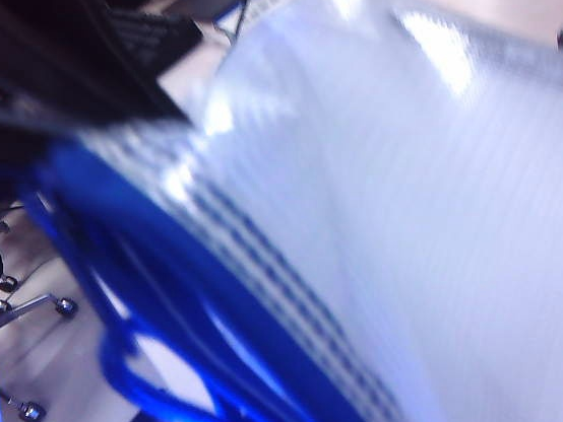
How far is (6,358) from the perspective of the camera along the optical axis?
1.60 metres

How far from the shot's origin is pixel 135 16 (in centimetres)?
81.0

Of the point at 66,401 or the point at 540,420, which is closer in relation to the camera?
the point at 540,420

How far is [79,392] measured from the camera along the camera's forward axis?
1.36 m

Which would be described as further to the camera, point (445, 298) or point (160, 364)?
point (160, 364)

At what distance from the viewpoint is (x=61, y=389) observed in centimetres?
139.6

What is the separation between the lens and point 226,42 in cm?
64.5

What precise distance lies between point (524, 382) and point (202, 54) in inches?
23.82

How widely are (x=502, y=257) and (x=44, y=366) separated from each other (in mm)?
1603

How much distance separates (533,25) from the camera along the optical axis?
398 mm

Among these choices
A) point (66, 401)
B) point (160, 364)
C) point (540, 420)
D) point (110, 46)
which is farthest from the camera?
point (66, 401)

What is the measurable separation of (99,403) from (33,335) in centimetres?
49.7

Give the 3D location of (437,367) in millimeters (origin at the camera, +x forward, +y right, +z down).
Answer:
(229, 77, 77)

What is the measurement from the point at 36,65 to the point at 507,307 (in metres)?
0.23

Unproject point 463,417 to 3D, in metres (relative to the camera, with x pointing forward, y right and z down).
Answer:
(0.214, 0.084, 0.095)

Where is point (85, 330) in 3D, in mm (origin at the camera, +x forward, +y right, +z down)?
(1531, -651, 397)

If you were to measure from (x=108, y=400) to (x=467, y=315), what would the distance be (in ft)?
4.26

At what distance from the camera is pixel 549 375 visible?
21.2cm

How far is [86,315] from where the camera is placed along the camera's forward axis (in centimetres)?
157.7

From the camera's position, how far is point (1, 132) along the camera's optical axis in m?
0.08

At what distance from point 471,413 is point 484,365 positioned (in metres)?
0.02

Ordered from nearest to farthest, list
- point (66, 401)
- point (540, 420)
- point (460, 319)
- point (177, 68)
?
1. point (540, 420)
2. point (460, 319)
3. point (177, 68)
4. point (66, 401)

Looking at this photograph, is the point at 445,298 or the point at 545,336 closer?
the point at 545,336
